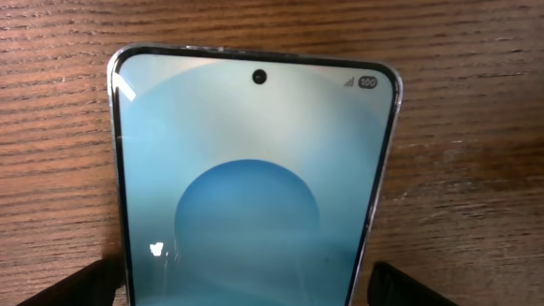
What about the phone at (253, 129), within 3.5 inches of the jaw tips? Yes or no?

Yes.

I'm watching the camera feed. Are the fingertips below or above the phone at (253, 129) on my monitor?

Below.

